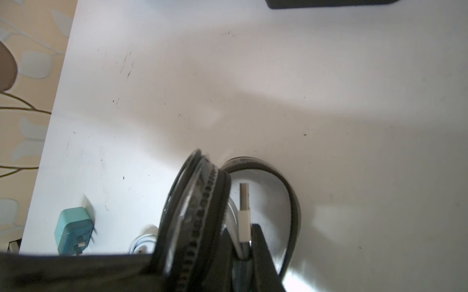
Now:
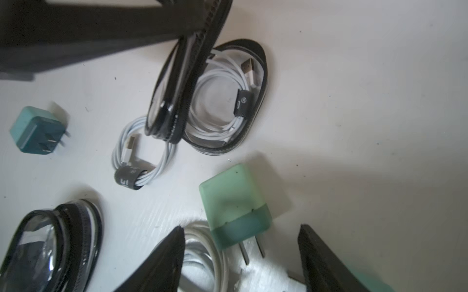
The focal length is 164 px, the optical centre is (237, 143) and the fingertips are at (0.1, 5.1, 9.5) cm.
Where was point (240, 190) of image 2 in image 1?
out of view
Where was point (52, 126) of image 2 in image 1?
[82, 229]
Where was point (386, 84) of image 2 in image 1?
out of view
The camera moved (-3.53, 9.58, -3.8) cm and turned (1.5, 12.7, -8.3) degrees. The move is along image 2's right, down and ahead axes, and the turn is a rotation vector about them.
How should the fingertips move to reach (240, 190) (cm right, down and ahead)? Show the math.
Match in image 1: out of view, so can't triangulate
Depth by eye ≈ 11.5 cm
Right of the camera ≈ 0.2 cm
Down from the camera ≈ 3.1 cm
Offset = (right, down, depth) − fingertips = (0.2, 3.1, 11.5) − (0.1, 5.1, 9.5) = (0.1, -2.0, 2.0) cm
Between the fingers? no
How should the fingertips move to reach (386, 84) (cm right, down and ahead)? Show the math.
Match in image 1: out of view, so can't triangulate
Depth by eye ≈ 12.7 cm
Right of the camera ≈ 11.5 cm
Down from the camera ≈ -4.3 cm
Offset = (right, down, depth) − fingertips = (11.5, -4.3, 12.7) − (0.1, 5.1, 9.5) = (11.4, -9.4, 3.2) cm
Between the fingers? no
